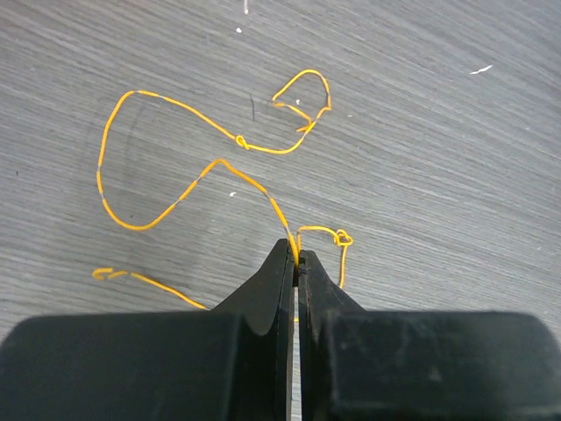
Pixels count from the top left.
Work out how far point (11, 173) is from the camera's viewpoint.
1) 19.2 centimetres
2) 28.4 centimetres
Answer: 1
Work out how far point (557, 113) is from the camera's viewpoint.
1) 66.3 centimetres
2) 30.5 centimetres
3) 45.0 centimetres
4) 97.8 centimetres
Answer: 2
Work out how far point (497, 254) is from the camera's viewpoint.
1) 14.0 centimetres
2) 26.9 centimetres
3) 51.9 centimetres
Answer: 2
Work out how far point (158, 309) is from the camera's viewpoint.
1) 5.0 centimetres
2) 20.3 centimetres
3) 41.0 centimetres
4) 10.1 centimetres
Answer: 2
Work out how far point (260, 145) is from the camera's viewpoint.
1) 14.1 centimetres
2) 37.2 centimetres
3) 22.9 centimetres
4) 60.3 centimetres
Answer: 3
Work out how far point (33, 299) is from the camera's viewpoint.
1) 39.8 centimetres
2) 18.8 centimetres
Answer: 2
